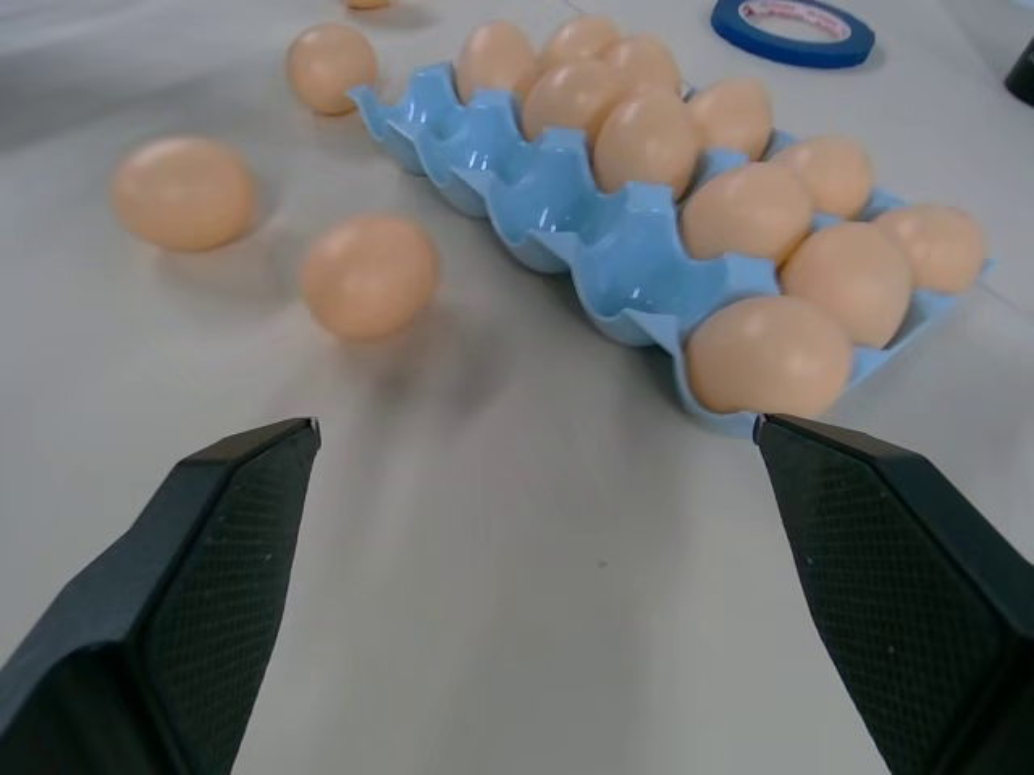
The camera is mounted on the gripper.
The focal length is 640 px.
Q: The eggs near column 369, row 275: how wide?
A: 4.7 centimetres
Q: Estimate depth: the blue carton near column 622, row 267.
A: 22.9 centimetres
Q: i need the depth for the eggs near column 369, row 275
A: 20.4 centimetres
